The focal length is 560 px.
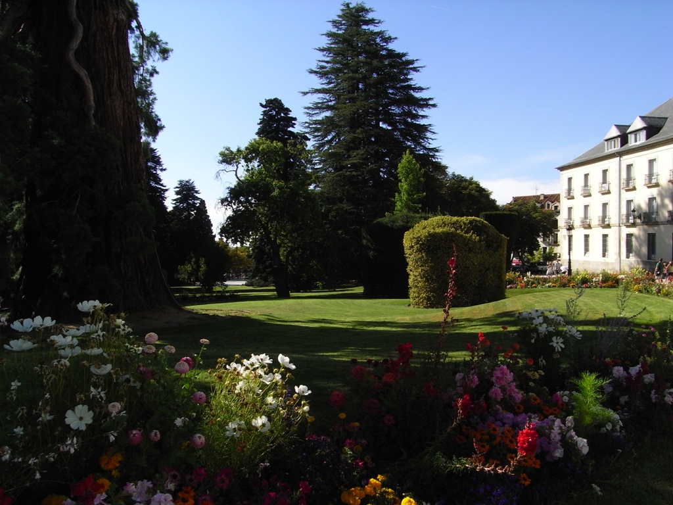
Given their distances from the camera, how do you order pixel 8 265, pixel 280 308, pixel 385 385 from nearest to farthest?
pixel 385 385
pixel 8 265
pixel 280 308

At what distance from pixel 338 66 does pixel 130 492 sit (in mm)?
38535

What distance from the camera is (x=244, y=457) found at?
3.10 meters

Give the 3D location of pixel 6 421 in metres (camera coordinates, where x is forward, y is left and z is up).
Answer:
(2.85, 1.69, -0.86)

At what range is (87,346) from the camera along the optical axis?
118 inches

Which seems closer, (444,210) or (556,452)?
(556,452)

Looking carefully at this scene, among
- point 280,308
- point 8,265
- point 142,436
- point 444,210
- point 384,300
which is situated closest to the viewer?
point 142,436

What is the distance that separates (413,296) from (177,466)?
599 inches

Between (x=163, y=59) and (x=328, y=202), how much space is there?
61.2ft

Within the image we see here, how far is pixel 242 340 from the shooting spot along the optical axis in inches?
383

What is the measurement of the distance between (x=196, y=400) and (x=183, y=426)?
15 cm

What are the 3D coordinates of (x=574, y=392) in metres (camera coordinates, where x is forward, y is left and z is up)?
(4.18, -1.79, -1.05)

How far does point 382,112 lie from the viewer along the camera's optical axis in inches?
1448

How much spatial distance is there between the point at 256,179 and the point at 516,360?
2377 cm

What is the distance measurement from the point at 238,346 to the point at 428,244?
9.75m

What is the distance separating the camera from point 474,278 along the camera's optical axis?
651 inches

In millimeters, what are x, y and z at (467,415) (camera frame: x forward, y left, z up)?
(3629, -856, -1066)

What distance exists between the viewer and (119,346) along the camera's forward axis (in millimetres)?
3102

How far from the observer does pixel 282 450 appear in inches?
130

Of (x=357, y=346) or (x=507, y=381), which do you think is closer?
(x=507, y=381)

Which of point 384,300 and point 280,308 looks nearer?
point 280,308

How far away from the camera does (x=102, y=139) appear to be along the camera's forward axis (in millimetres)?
10391

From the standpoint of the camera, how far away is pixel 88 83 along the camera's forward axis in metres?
10.7
